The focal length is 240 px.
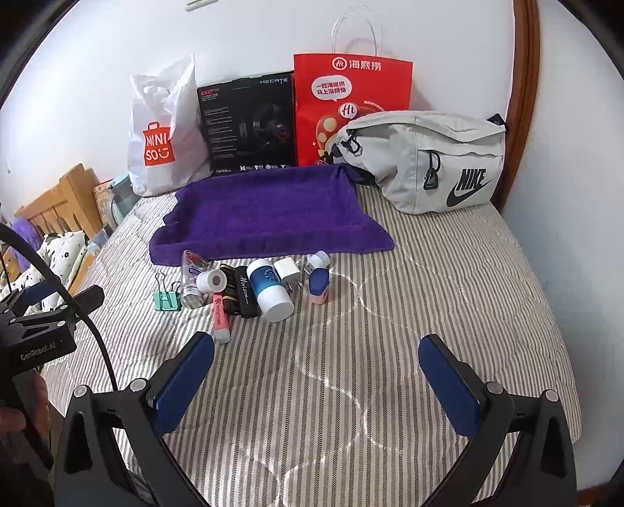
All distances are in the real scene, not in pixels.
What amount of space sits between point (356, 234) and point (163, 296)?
0.28 meters

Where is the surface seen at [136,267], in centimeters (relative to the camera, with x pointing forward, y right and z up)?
(33.8, -32.1, -0.3)

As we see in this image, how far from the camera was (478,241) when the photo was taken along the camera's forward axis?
0.36 meters

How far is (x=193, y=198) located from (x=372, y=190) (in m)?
0.37

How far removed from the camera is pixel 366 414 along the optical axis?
0.20 meters

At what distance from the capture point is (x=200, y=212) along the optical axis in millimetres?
421

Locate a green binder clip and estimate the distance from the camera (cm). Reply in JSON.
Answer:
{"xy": [168, 299], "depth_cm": 27.8}

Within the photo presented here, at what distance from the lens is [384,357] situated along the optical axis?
23.8 centimetres

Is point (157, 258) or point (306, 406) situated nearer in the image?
point (306, 406)

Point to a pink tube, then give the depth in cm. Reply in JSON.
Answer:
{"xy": [221, 318], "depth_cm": 26.2}

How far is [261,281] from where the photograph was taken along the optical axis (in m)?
0.27

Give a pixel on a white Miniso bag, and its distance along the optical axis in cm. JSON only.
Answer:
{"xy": [160, 136], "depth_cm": 37.2}

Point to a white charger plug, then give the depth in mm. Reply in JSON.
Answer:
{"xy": [287, 276], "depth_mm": 289}

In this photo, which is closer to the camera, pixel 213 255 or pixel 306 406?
pixel 306 406

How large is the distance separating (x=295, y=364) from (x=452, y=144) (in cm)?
42.9

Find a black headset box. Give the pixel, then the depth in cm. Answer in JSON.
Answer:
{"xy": [249, 124], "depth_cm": 43.1}

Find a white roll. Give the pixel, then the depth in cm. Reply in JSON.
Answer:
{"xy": [211, 281], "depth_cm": 27.2}

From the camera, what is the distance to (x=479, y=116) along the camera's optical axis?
0.44 m

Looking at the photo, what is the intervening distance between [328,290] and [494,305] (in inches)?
9.50

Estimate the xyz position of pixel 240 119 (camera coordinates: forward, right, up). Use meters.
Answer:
(0.421, -0.163, 0.310)

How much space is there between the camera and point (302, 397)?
0.695 feet

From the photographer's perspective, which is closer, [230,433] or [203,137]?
[230,433]

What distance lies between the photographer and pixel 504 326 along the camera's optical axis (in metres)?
0.25
